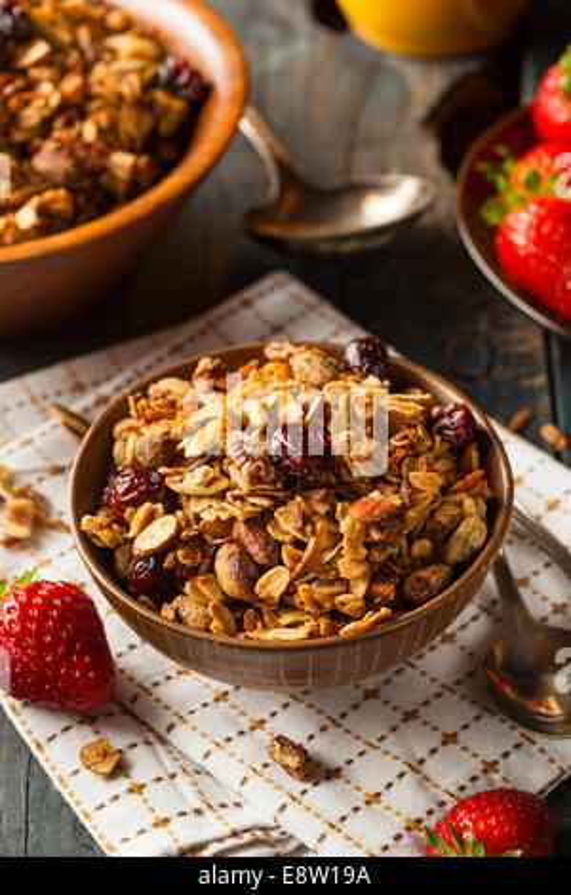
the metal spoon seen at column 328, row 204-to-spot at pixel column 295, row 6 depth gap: 5 in
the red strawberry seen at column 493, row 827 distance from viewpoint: 19 in
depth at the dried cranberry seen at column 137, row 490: 20 in
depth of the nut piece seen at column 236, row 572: 19 in
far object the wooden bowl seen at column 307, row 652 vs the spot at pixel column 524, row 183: The spot at pixel column 524, row 183
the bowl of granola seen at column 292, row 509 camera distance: 20 in
